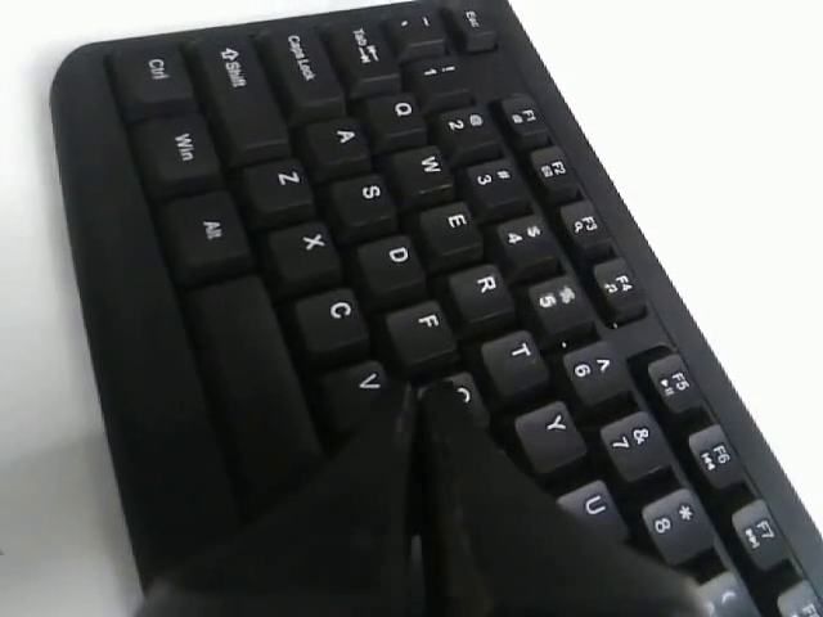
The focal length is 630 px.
- Under 30 millimeters from my fingertips to the keyboard near (327, 206)?
- No.
